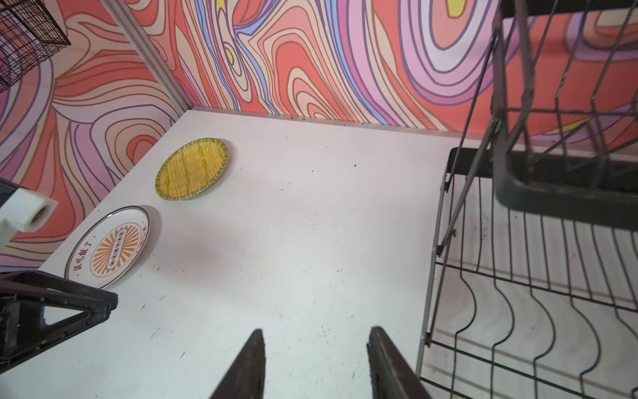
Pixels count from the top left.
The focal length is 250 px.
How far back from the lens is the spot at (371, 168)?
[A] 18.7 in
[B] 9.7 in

[A] 18.7 in

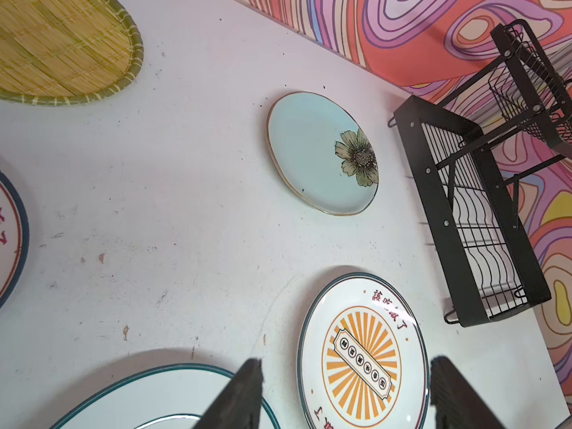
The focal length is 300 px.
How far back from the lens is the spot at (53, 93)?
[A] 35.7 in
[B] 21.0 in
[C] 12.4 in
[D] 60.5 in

[C] 12.4 in

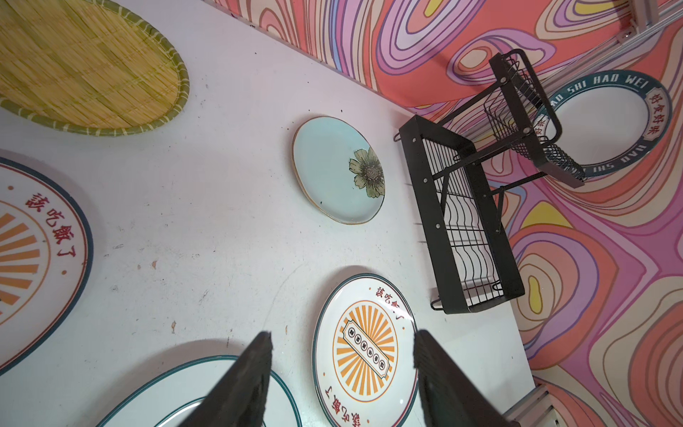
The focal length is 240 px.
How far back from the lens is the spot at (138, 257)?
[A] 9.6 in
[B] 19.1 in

[A] 9.6 in

